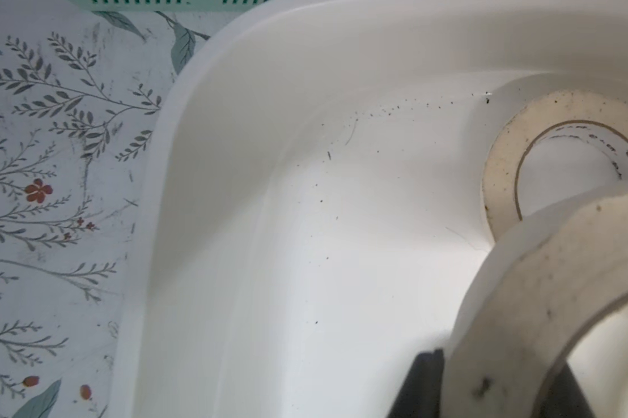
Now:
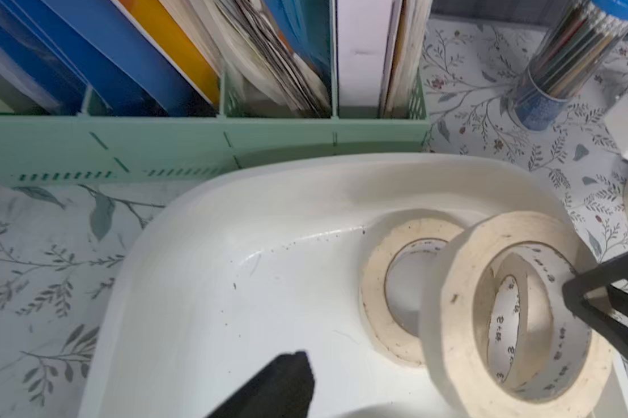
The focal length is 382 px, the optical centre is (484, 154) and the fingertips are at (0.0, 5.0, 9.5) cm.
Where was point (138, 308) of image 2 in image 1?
[189, 185]
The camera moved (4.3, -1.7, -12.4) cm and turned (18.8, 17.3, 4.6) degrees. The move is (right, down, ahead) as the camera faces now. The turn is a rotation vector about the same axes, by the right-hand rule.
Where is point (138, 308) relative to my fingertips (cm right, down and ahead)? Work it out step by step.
In image 1: (189, 185)
Lens distortion: small
Corrected for the turn = (189, 185) rotated by (-18.8, -17.3, -4.6) degrees = (-113, 408)
Disparity in x = -113 - 138 = -251 px
Pixels from centre = -113 - 484 = -597 px
Depth = (focal length * move right - pixels from centre * move ahead) / disparity = (382 * 4.3 - (-597) * (-12.4)) / (-251) = (1642.6 - 7402.8) / (-251) = -5760.2 / (-251) = 22.9 cm
Right of the camera: about -20.8 cm
Down from the camera: about 8.7 cm
From the fingertips = (right, down, depth) - fingertips = (-20.8, 8.7, 22.9) - (0.0, 5.0, 9.5) = (-20.8, 3.7, 13.4) cm
Between the fingers? no
